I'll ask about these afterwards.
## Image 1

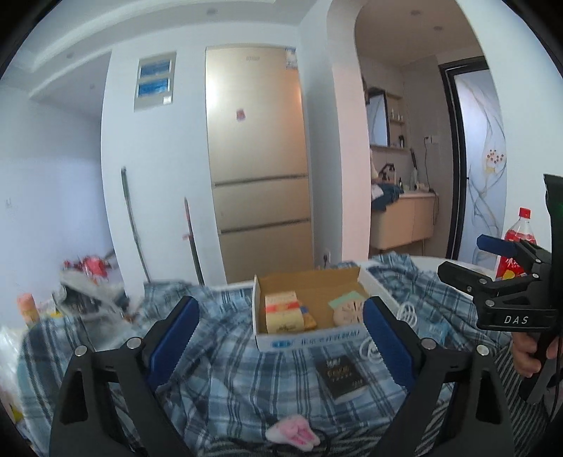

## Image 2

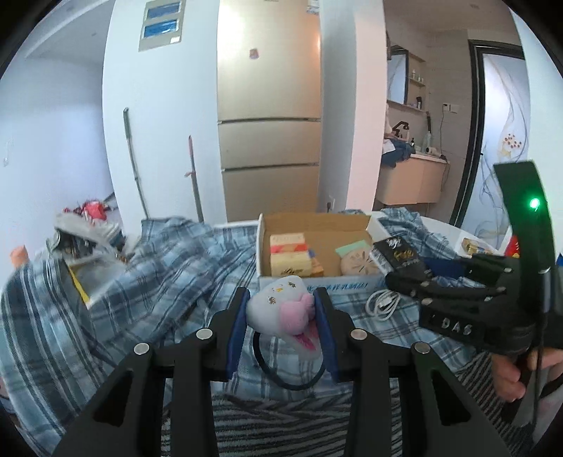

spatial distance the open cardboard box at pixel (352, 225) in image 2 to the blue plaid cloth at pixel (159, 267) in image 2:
38.8 cm.
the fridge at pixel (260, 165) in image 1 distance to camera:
107.7 cm.
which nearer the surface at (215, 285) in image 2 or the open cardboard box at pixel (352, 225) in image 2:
The surface at (215, 285) in image 2.
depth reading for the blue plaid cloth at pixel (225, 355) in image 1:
28.9 cm.
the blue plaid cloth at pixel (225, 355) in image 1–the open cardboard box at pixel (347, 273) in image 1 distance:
31.4 cm.
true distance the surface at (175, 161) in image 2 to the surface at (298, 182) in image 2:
93.8 cm.
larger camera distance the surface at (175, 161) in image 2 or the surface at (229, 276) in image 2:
The surface at (175, 161) in image 2.
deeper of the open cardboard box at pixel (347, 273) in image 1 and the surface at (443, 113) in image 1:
The surface at (443, 113) in image 1.
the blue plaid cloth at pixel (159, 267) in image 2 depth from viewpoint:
30.8 cm.
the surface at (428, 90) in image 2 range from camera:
142.9 cm.
